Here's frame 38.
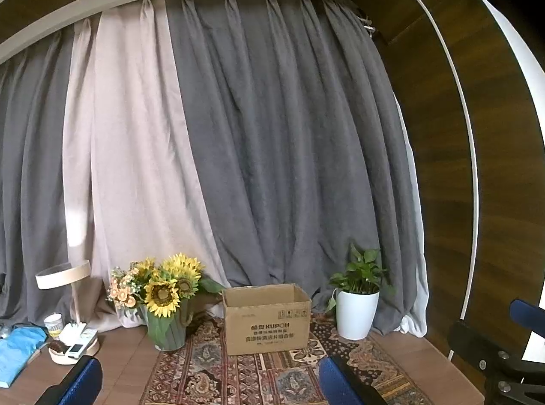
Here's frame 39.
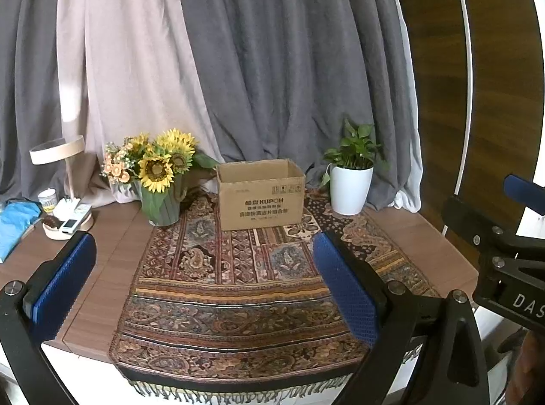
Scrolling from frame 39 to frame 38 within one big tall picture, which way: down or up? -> up
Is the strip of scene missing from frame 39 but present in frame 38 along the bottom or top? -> top
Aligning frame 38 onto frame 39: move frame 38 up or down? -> up
